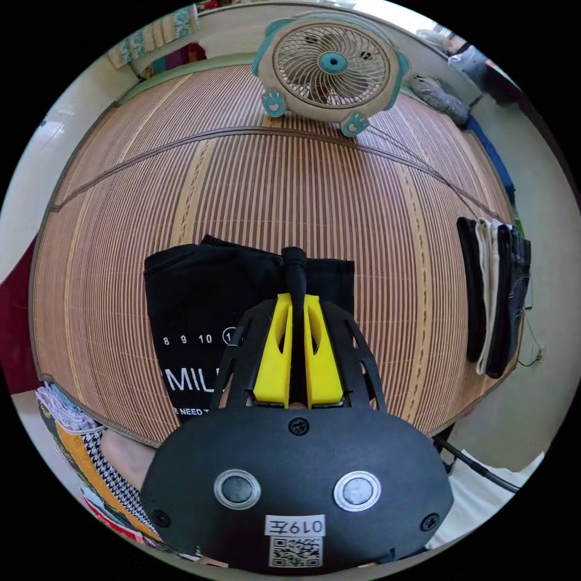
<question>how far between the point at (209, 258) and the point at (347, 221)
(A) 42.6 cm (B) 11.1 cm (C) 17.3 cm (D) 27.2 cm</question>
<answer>(D) 27.2 cm</answer>
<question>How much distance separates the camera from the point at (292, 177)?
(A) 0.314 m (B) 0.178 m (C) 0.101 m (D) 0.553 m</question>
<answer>(A) 0.314 m</answer>
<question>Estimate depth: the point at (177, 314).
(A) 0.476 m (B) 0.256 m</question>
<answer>(B) 0.256 m</answer>
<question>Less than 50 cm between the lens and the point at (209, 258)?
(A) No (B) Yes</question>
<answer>(B) Yes</answer>
